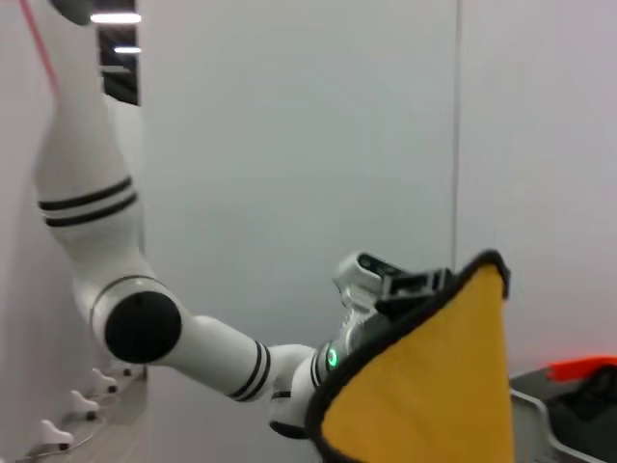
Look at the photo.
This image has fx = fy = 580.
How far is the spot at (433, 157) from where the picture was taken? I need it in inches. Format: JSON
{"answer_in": 30.0}
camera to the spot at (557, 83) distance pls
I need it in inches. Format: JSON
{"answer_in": 29.2}
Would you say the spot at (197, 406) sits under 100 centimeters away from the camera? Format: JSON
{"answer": true}
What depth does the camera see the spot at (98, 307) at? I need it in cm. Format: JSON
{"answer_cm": 45.1}
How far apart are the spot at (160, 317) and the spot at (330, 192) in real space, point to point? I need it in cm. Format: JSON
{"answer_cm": 35.8}
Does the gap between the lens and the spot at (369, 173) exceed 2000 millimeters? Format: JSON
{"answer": false}
